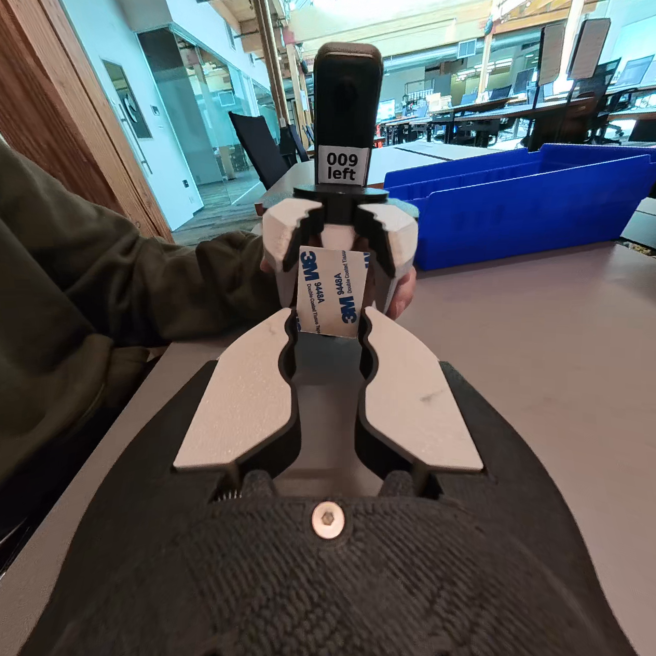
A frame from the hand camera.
**If you measured straight from pixel (334, 54) to pixel (369, 421) with a ruler, what would you get (inches)?**
8.5

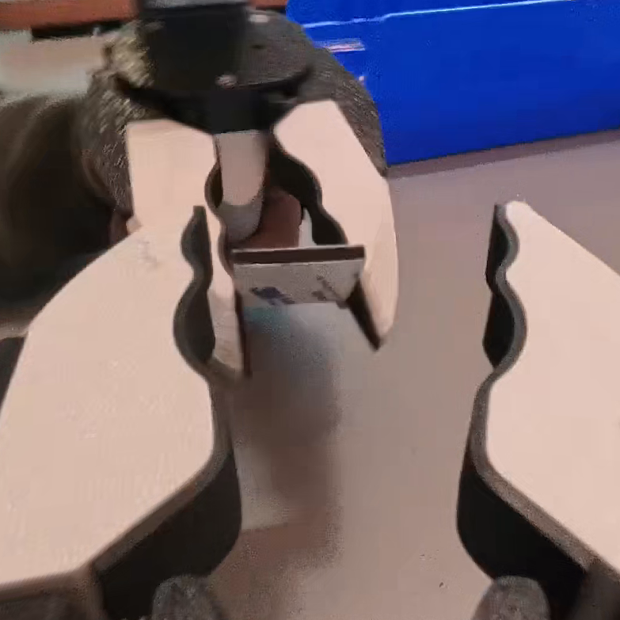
**If you measured straight from pixel (379, 240) to pixel (342, 255) with a ruler, what would you get (inches)?**
1.5

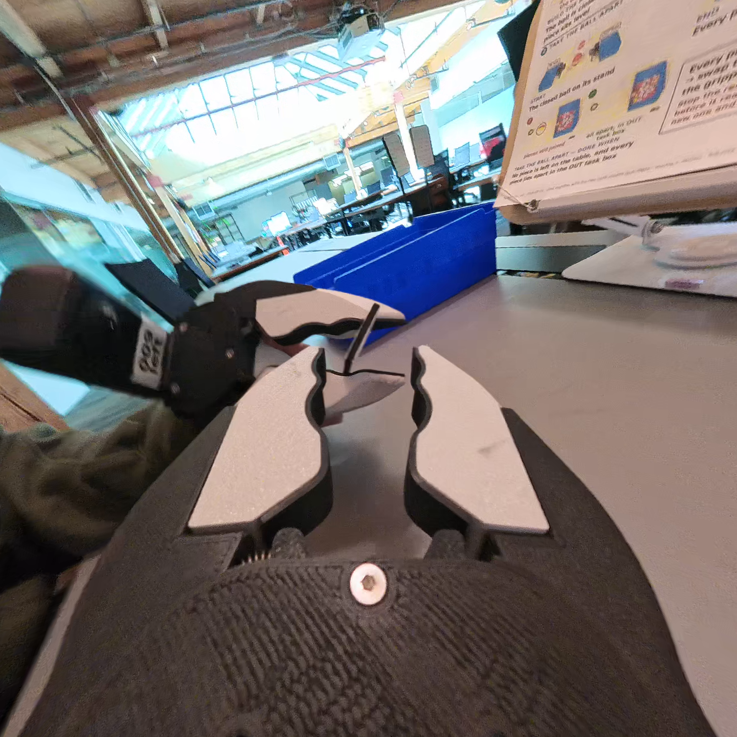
**If you measured straight from pixel (188, 99) to pixel (375, 213) with a ruler, what would you get (inches)?**
150.4

